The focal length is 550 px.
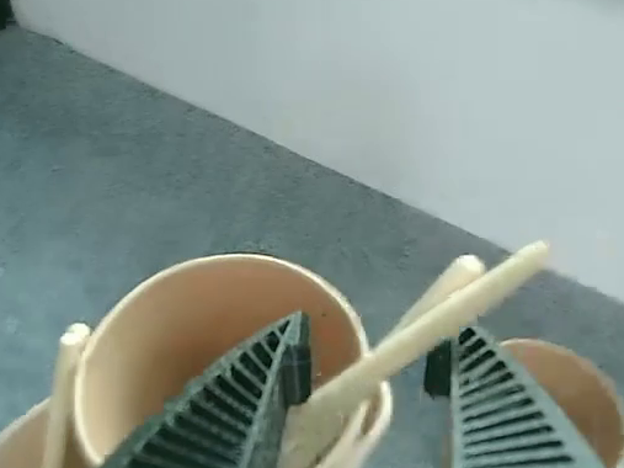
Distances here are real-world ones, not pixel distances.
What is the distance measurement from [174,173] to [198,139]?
0.05 meters

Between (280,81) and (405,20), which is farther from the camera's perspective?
(280,81)

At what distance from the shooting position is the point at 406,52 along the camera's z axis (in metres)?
0.42

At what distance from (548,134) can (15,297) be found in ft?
1.25

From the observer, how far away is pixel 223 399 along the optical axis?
9.8 centimetres

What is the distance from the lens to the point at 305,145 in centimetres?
53.2

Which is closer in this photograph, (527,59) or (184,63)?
(527,59)

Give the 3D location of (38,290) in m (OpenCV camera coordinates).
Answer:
(-0.174, 0.036, 0.372)

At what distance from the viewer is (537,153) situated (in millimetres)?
414

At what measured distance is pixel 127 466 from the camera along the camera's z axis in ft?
0.28

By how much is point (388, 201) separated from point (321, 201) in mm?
60

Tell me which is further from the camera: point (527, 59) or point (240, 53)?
point (240, 53)

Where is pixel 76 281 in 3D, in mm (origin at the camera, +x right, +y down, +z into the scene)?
(-154, 31, 381)

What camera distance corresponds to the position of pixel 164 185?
457 mm

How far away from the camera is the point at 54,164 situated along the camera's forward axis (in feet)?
1.50

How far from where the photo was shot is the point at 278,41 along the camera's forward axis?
47.9 centimetres

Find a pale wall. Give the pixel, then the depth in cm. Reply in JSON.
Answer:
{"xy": [440, 70], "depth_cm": 41.7}

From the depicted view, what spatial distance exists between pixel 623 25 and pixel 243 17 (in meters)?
0.30
